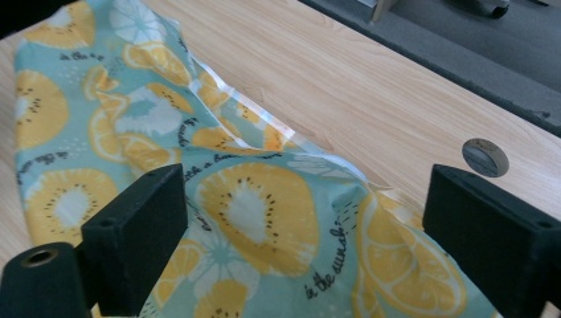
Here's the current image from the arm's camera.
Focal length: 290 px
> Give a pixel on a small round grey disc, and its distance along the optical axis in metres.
(484, 157), 0.311 m
